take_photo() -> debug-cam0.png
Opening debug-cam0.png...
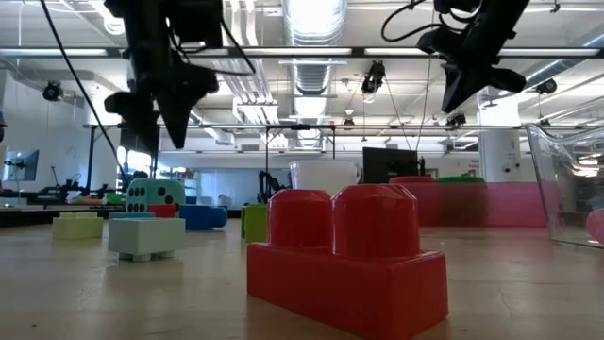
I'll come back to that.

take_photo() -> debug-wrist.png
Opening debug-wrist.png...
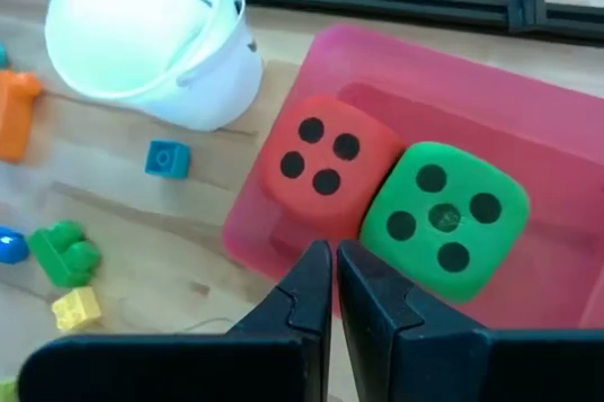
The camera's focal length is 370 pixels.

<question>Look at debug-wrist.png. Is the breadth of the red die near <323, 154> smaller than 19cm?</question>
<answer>Yes</answer>
